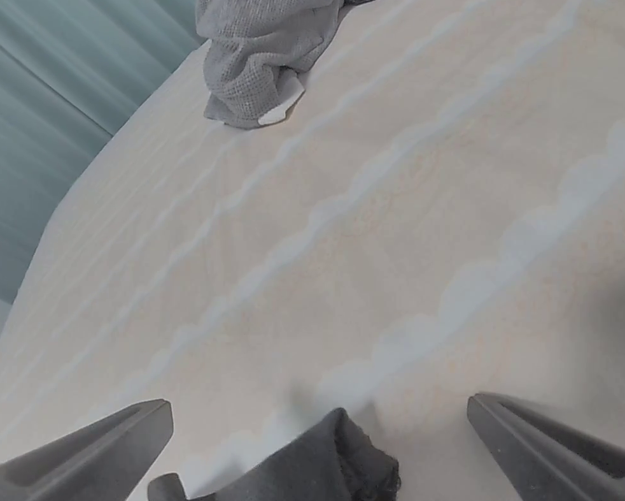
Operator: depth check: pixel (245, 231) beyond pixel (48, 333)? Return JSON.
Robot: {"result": false}
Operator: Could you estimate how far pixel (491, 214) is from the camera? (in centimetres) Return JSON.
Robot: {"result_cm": 11.2}
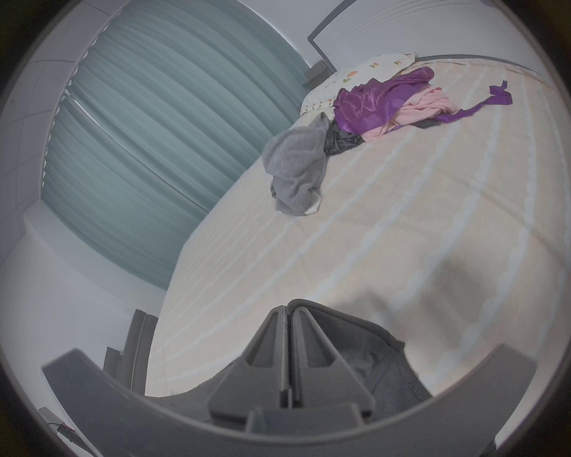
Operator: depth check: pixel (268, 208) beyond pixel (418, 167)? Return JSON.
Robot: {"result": true}
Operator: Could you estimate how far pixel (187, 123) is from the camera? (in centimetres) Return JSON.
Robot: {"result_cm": 101.1}
